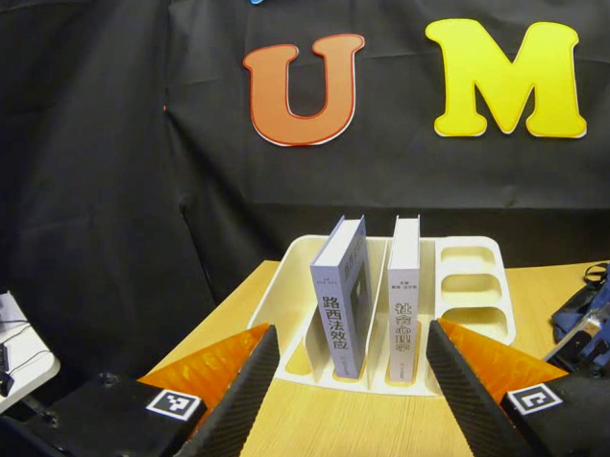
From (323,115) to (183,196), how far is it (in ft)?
1.561

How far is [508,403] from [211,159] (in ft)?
2.563

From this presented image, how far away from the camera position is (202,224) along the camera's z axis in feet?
2.841

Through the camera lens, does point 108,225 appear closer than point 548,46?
No

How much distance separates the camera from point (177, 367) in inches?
3.91

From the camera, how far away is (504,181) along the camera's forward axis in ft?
1.682

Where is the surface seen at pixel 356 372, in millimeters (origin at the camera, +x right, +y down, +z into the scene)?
(66, 244, 404)

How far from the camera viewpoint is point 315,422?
1.148 feet

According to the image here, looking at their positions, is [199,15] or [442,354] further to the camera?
[199,15]

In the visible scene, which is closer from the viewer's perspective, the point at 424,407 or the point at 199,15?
the point at 424,407

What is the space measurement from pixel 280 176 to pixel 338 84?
0.267 metres

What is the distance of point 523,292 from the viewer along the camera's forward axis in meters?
0.500

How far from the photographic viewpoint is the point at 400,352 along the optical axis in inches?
13.85

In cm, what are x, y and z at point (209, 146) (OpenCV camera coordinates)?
(-24.5, -22.5, 72.2)

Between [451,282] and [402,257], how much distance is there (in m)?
0.148

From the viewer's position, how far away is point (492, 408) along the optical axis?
63 mm

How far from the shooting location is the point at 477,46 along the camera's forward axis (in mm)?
416
